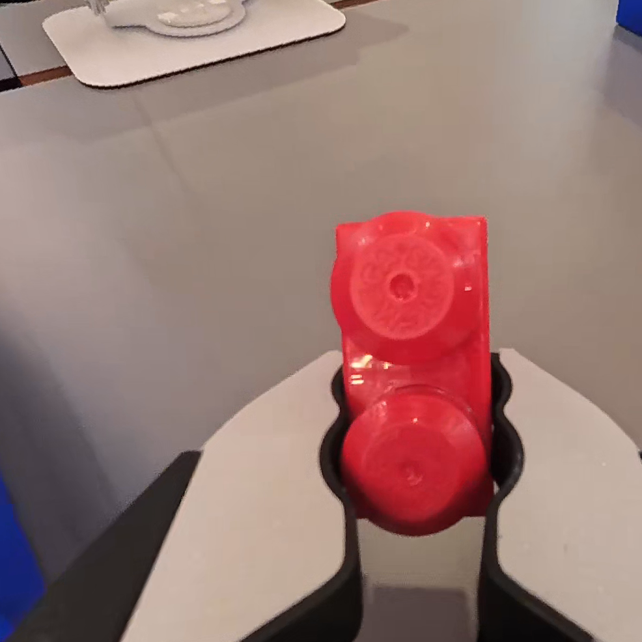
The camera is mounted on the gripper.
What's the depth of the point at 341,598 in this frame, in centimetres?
6.6cm
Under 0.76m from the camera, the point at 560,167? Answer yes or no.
Yes
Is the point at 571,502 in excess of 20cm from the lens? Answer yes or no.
No
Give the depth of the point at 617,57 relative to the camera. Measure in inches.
16.6in
